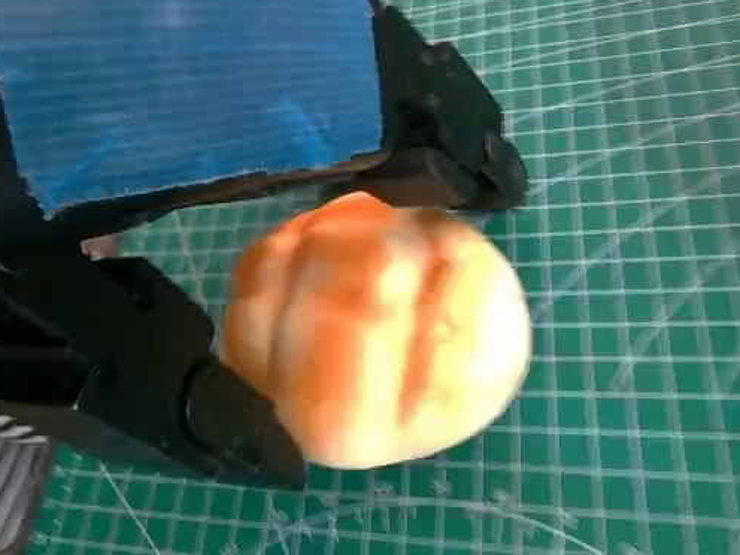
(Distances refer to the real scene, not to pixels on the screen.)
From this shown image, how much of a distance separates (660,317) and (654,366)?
0.046 feet

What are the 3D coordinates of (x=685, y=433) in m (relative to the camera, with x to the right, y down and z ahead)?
(0.078, 0.038, 0.145)

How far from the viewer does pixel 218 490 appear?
171mm

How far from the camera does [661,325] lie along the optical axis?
0.515 feet

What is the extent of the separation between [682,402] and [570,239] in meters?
0.053

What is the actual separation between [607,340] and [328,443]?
8.2cm

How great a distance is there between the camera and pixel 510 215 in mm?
183

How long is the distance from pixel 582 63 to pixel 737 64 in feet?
0.153

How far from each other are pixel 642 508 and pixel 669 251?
0.228 ft

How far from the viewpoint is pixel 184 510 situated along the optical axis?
171 millimetres

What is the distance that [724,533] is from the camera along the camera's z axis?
0.135 meters

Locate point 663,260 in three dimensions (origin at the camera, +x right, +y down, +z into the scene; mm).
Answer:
(82, -5, 164)

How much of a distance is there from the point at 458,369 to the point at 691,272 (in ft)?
0.257

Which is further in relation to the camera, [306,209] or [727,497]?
[306,209]

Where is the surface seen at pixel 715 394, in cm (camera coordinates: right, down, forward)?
(8.6, 2.9, 14.7)

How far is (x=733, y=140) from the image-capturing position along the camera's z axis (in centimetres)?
17.3

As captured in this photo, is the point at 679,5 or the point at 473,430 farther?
the point at 679,5

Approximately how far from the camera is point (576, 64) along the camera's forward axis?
0.200 meters

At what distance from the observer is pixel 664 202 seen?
17.1 centimetres

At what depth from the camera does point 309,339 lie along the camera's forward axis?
129mm
